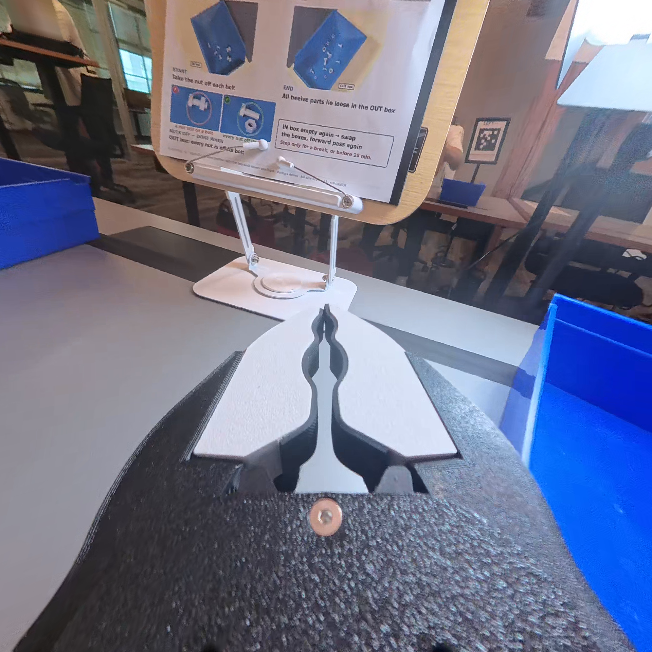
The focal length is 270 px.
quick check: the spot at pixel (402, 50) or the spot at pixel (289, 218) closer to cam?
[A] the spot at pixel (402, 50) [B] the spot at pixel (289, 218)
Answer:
A
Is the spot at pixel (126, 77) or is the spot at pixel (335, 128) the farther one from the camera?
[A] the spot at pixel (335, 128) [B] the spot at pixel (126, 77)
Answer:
B
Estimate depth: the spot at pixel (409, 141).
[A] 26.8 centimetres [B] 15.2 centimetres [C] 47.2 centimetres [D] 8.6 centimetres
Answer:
A
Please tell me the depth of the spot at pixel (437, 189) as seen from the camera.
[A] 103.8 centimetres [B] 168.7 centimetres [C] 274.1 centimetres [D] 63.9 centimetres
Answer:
B
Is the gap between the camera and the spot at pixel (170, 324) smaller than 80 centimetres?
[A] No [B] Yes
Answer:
B
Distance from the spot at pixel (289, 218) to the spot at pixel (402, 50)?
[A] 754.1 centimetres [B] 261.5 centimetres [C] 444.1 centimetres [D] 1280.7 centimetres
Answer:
B
